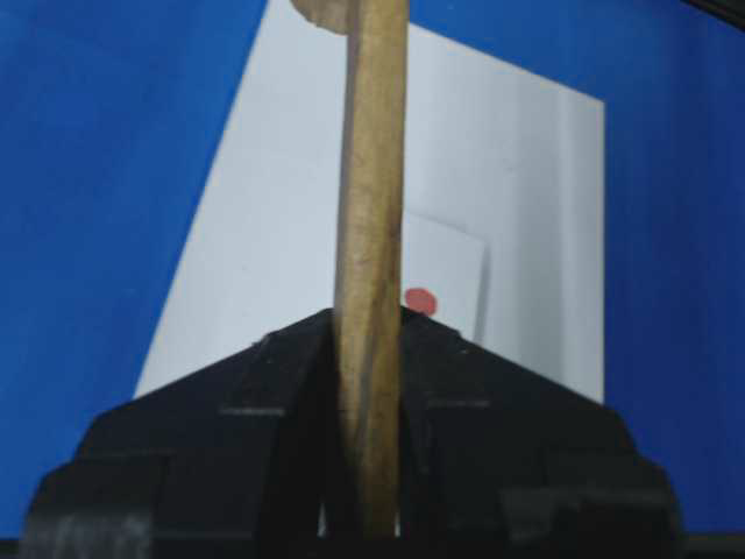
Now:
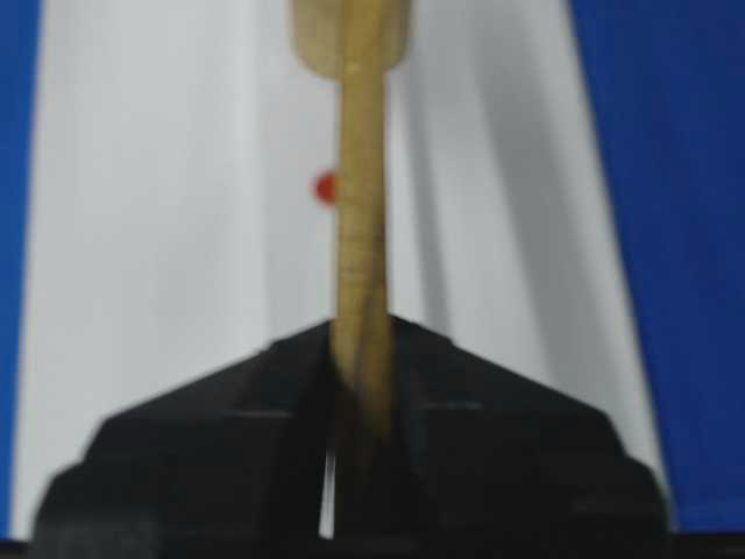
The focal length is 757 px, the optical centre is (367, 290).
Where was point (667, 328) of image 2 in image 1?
out of view
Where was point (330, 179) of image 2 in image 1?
hidden
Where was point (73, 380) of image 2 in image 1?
hidden
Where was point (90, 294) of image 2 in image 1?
hidden
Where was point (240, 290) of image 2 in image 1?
hidden
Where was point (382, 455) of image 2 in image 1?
moved
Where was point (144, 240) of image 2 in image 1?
hidden
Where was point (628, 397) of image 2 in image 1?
out of view
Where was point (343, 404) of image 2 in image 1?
moved
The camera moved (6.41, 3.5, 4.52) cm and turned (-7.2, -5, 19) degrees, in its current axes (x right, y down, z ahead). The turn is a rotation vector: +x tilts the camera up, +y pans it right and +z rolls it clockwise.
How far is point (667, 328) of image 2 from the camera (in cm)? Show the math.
In image 1: out of view, so can't triangulate
Depth by eye ≈ 29.4 cm
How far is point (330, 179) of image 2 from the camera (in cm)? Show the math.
In image 1: hidden, so can't triangulate
Depth by eye ≈ 29.1 cm
